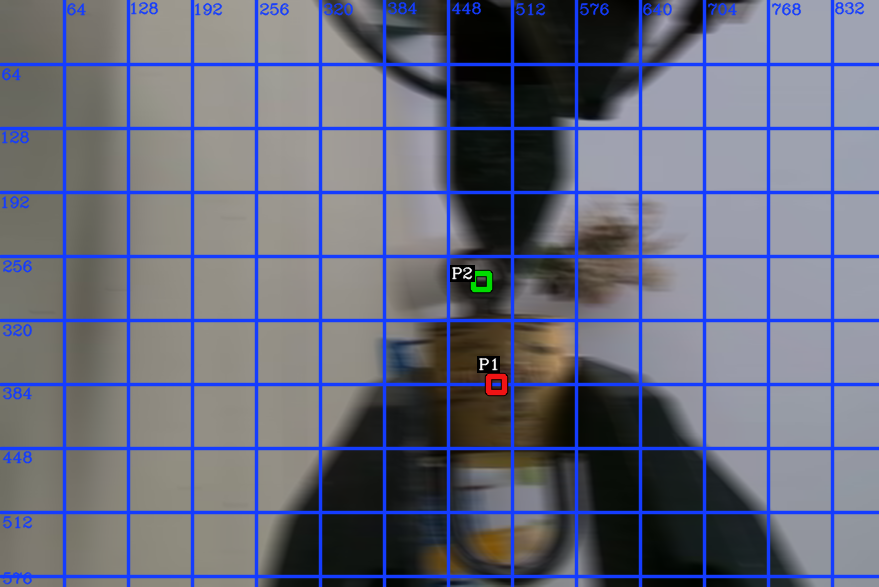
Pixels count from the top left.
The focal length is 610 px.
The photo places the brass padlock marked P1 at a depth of 0.095 m.
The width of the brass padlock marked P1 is 0.023 m.
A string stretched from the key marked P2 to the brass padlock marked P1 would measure 0.024 m.
